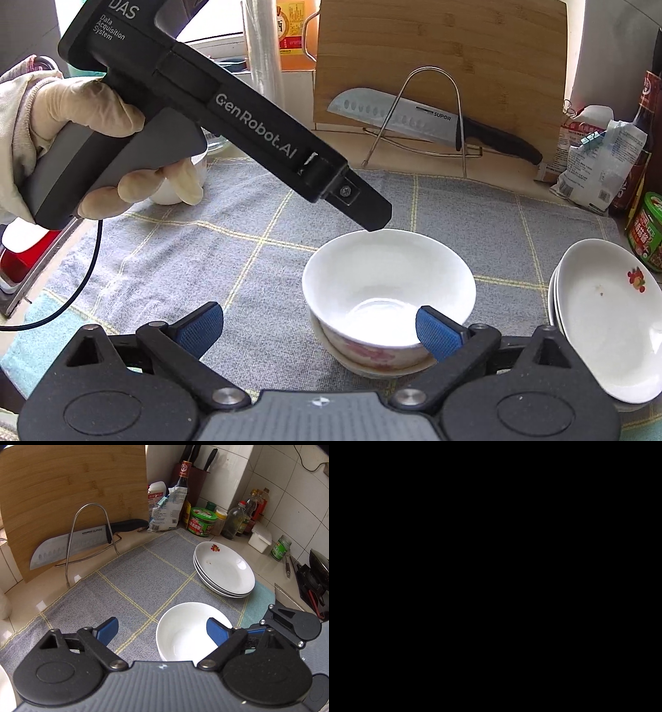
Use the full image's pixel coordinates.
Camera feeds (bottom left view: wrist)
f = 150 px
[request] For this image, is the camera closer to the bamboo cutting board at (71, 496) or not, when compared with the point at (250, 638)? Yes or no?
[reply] No.
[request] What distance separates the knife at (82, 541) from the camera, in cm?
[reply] Somewhere near 26.2 centimeters.
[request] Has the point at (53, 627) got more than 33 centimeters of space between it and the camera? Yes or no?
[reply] No.
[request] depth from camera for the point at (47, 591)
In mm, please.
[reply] The camera is 251 millimeters from the point at (47, 591).
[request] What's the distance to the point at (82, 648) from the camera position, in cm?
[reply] That's 8.5 centimeters.
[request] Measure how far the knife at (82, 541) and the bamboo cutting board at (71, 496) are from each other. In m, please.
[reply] They're about 0.094 meters apart.
